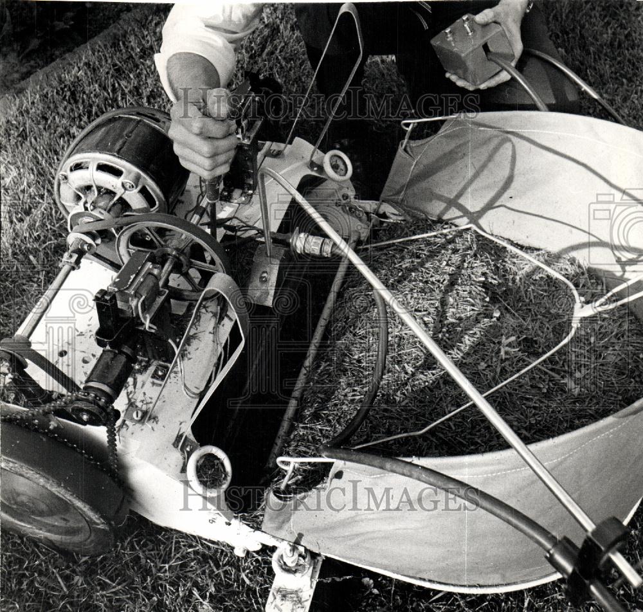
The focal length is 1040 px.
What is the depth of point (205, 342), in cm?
126.0
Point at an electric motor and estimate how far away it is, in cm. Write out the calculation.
Position in the image: (119, 168)
Edges: (56, 201), (171, 141)
Size in the image = sqrt((171 - 56)^2 + (201 - 141)^2) = 130 px
Physical size ≈ 16.2 cm
Depth = focal length * physical size / size in the image = 1040 * 16.2 / 130 = 129.6 cm
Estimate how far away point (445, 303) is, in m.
1.494
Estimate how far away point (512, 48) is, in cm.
151.2
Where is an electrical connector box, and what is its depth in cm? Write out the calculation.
Position in the image: (472, 49)
Edges: (431, 44), (513, 52)
Size in the image = sqrt((513 - 431)^2 + (52 - 44)^2) = 82 px
Physical size ≈ 12.0 cm
Depth = focal length * physical size / size in the image = 1040 * 12.0 / 82 = 152.2 cm
